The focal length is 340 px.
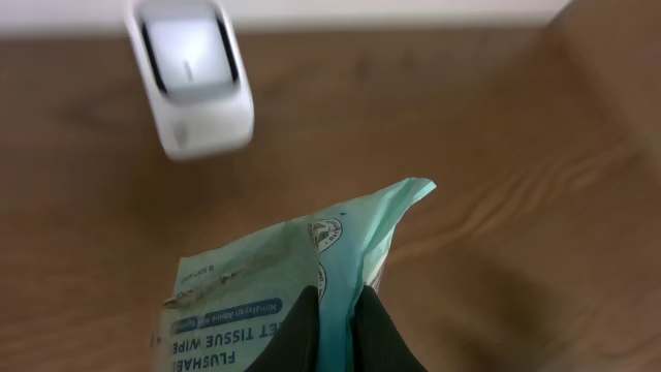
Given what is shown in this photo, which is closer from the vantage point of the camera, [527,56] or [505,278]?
[505,278]

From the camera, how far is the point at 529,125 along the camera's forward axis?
0.561 m

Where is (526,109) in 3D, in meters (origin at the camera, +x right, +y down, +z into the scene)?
(0.334, -0.134, 0.577)

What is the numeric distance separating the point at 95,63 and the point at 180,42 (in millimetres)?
124

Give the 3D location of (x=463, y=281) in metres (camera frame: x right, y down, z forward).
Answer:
(0.154, 0.113, 0.397)

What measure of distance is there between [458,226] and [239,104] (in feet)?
0.984

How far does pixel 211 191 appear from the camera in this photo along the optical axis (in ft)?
1.101

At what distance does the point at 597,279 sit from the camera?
1.564 feet

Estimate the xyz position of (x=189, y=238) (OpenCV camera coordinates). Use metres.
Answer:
(-0.134, 0.048, 0.312)

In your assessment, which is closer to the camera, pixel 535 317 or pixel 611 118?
pixel 535 317

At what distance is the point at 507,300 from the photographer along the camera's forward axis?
0.409 meters

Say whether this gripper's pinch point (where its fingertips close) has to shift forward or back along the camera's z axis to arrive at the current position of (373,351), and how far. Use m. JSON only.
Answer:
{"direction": "back", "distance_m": 0.035}

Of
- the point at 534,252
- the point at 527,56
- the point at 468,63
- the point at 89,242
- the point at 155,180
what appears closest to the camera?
the point at 89,242

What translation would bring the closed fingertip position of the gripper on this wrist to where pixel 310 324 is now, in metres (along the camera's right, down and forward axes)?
(-0.004, -0.004, -0.024)

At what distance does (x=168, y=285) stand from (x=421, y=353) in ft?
0.843

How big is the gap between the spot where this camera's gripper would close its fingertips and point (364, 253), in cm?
1.8

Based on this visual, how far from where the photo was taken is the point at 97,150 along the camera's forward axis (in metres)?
0.314

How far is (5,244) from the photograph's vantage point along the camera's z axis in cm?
26.4

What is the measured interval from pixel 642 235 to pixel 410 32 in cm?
51.3

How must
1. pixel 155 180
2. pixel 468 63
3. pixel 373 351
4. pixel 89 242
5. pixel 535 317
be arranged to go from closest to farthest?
pixel 373 351 < pixel 89 242 < pixel 155 180 < pixel 535 317 < pixel 468 63

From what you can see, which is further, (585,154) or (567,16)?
(567,16)

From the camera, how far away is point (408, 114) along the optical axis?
0.473 metres

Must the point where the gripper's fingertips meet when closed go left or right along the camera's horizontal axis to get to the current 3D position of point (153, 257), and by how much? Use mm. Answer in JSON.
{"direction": "left", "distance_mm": 159}

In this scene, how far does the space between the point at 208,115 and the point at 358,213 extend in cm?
23.7

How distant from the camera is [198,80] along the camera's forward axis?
29.9 cm

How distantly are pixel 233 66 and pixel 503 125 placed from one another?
1.413 feet

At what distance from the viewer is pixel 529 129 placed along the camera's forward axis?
21.87 inches
